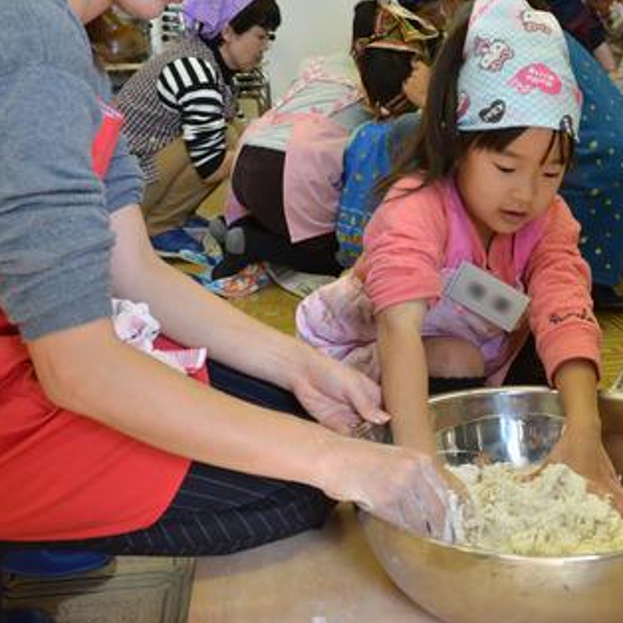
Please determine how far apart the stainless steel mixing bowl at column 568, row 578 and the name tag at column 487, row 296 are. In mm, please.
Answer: approx. 658 mm
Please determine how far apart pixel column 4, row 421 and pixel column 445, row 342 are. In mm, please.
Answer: approx. 691 mm
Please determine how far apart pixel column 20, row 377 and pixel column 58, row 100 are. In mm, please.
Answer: approx. 300 mm
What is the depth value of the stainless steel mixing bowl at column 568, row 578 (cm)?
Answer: approx. 115.5 cm
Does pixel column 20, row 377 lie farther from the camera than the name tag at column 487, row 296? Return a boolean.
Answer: false
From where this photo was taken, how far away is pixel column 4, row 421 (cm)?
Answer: approx. 135.3 cm
